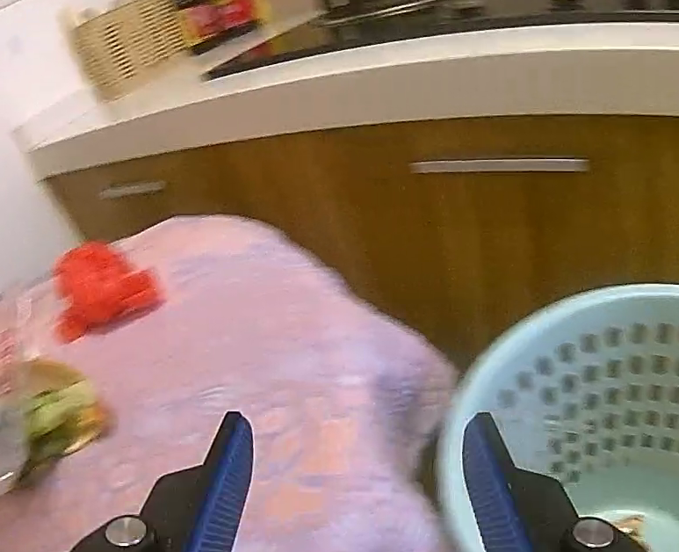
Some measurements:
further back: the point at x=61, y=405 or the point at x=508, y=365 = The point at x=508, y=365
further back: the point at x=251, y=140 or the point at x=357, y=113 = The point at x=251, y=140
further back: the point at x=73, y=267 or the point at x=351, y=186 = The point at x=351, y=186
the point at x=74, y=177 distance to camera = 73 cm
